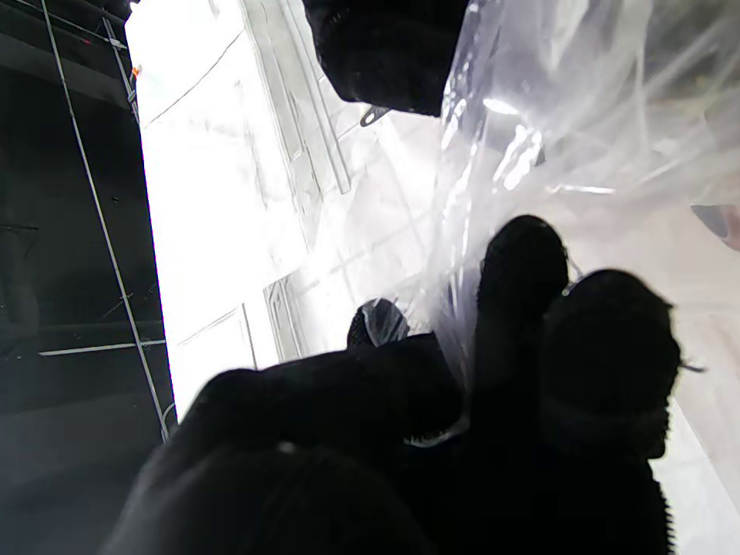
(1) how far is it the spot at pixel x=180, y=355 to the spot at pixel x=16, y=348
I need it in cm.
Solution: About 137.8 cm apart.
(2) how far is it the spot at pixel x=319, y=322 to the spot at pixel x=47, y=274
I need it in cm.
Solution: About 175.5 cm apart.
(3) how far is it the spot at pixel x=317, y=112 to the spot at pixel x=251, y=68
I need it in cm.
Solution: About 17.9 cm apart.
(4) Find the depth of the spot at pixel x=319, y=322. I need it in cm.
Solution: The spot at pixel x=319, y=322 sits about 58.5 cm away.
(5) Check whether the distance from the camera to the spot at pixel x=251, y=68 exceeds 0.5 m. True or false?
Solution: true
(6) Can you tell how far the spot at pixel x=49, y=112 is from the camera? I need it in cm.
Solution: Around 207.9 cm.
